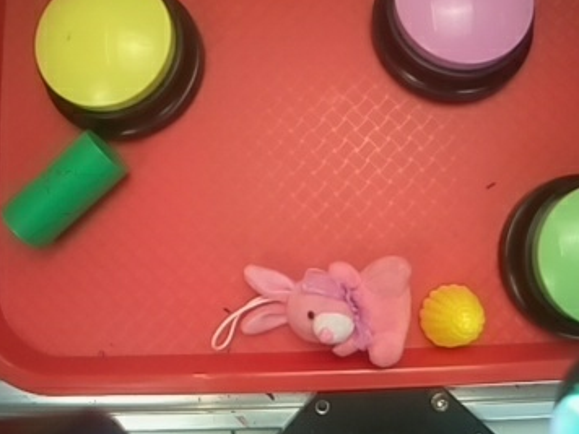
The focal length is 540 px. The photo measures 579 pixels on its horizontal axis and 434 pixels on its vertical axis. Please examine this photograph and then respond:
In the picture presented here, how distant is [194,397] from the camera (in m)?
0.28

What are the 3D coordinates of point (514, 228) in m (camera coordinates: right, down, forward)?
(0.118, 0.005, 0.273)

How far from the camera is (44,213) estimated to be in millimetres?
272

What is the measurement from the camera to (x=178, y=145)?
0.964 ft

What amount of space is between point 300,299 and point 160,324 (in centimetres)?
7.7

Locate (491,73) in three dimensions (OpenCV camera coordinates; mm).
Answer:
(106, -76, 276)

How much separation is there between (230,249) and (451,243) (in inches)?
4.62

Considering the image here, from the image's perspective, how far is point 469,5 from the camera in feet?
0.86

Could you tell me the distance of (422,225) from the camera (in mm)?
283

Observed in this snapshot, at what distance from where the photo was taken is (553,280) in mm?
252

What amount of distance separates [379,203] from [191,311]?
4.50 inches

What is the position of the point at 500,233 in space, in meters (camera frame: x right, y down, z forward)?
(0.113, 0.008, 0.280)

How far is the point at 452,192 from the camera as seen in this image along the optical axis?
0.28 meters

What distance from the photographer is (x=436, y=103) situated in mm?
291

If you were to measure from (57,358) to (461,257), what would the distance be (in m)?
0.22

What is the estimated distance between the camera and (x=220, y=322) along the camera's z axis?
28.2 centimetres

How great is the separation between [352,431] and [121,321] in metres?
0.13

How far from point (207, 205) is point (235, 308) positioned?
0.183 feet
